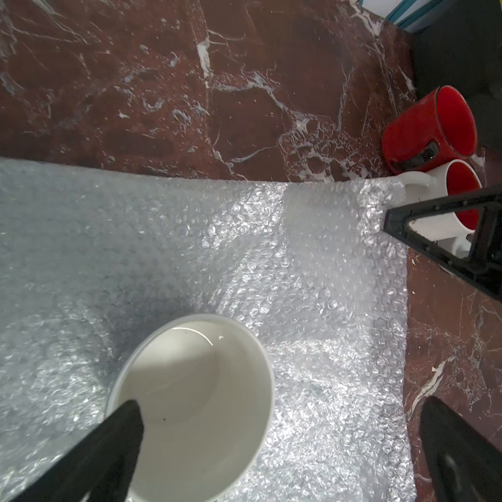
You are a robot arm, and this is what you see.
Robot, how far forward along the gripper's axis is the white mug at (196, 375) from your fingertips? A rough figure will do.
Roughly 9 centimetres ahead of the tips.
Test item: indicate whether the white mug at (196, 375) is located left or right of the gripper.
Left!
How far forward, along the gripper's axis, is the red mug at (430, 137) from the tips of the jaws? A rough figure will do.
Estimated 29 centimetres.
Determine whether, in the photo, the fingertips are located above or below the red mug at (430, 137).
The fingertips appear below the red mug at (430, 137) in the photo.
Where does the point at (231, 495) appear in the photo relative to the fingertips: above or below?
The point at (231, 495) appears below the fingertips in the photo.
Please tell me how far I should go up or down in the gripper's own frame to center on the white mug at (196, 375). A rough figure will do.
It's 10 centimetres down.
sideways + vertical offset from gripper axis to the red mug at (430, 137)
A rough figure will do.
The gripper should go 18 centimetres right and 5 centimetres up.
